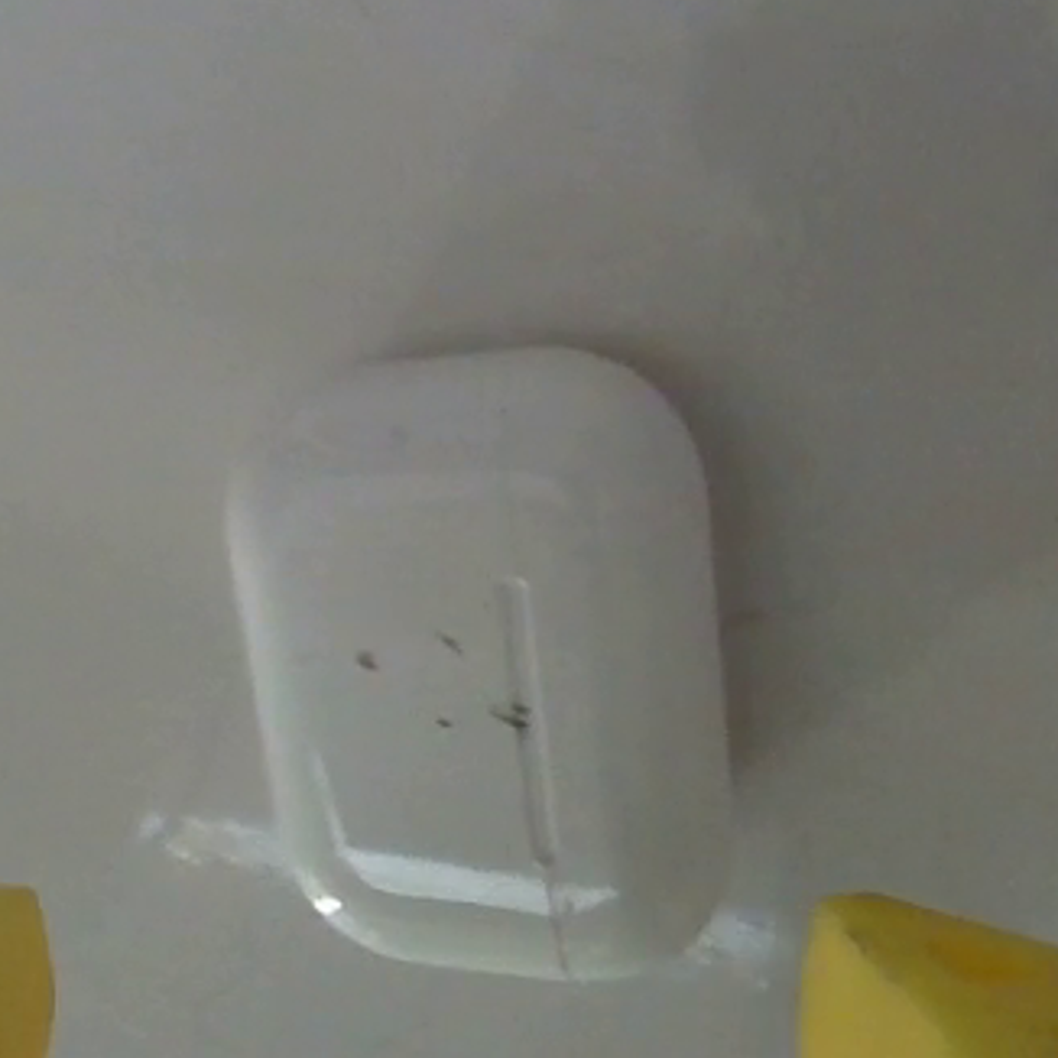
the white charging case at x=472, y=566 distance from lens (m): 0.110
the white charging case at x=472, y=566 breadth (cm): 4.3
